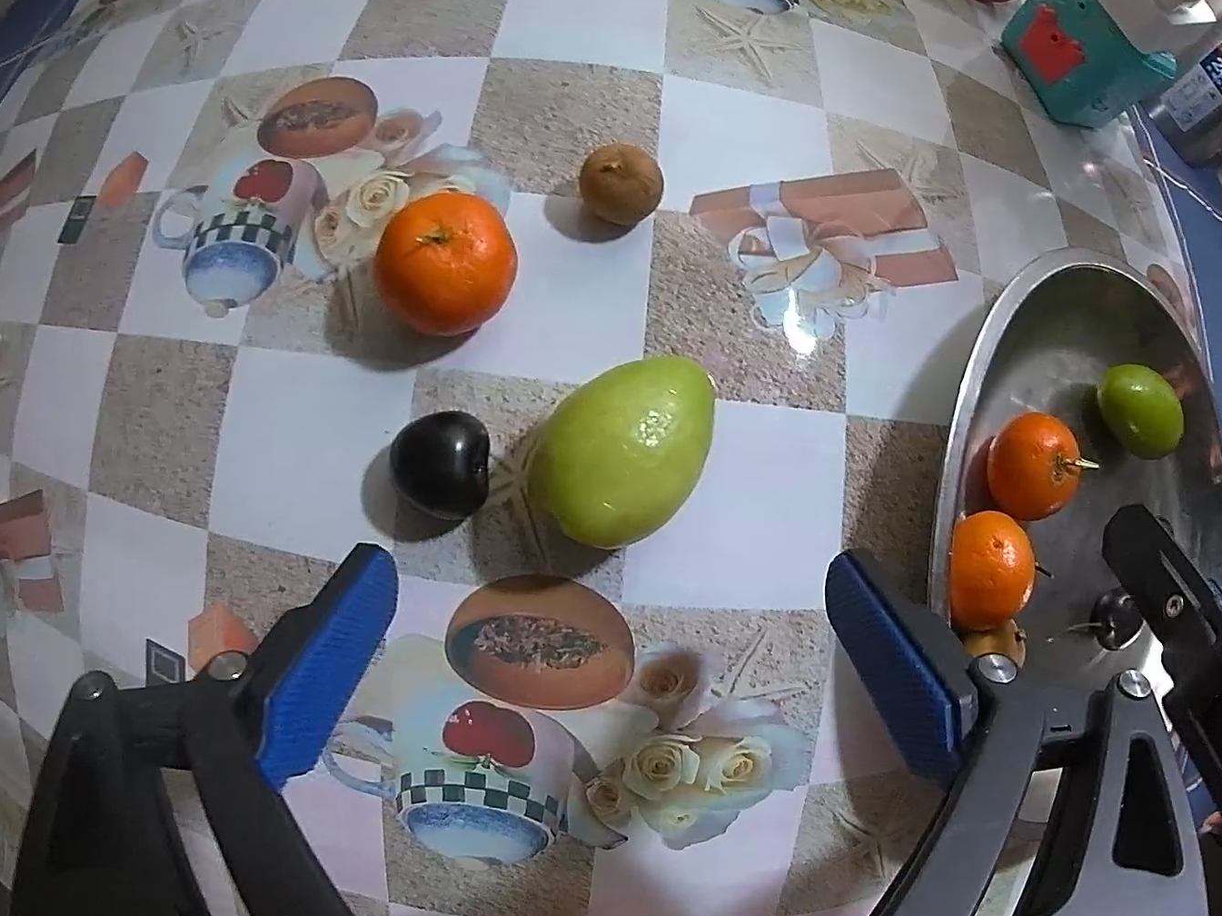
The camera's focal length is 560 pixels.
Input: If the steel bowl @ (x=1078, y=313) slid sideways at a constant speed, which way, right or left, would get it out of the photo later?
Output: Left
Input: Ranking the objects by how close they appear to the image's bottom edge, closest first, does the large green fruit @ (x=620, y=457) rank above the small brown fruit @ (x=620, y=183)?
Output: Yes
